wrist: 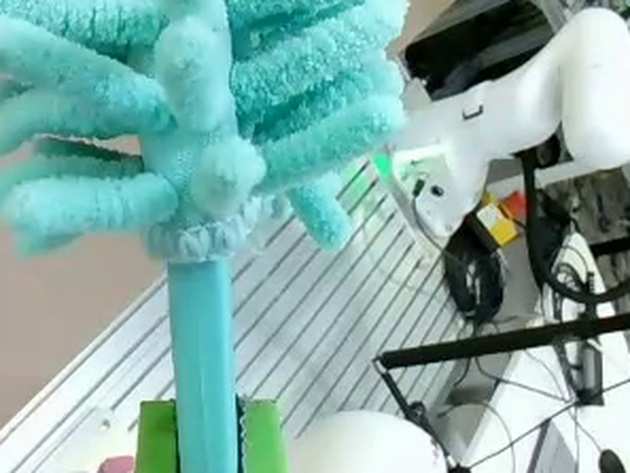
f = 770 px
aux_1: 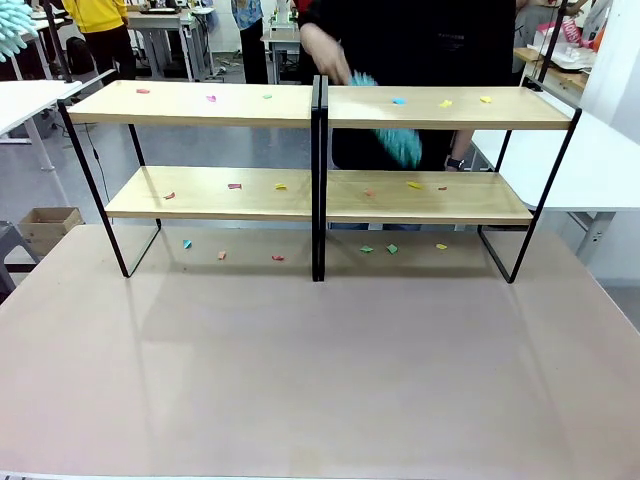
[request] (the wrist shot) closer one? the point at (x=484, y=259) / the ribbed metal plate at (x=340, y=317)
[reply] the ribbed metal plate at (x=340, y=317)
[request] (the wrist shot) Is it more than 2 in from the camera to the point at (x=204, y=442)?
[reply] yes
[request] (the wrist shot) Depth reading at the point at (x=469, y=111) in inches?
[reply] 44.1 in
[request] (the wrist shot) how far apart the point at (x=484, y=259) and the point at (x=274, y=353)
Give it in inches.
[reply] 20.6 in
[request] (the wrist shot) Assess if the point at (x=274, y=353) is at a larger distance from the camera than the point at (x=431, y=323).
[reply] no
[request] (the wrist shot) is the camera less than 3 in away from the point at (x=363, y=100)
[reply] no
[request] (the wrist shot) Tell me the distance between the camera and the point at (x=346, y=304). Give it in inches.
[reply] 42.0 in
